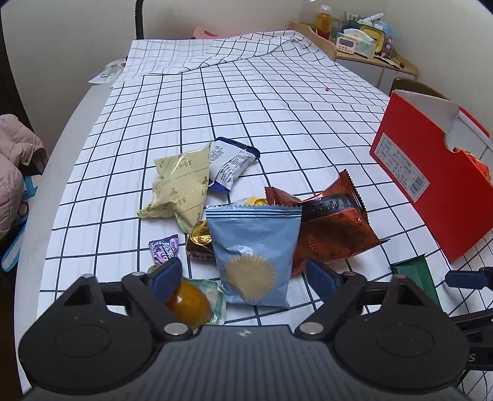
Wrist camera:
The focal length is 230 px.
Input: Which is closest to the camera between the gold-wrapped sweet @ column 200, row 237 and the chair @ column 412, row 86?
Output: the gold-wrapped sweet
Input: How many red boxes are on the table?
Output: One
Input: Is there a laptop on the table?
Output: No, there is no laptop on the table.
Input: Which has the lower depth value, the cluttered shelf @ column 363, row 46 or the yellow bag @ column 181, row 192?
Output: the yellow bag
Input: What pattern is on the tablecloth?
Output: A black grid on white
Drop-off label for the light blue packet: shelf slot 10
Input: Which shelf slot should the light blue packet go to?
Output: The light blue packet should go to shelf slot 10.
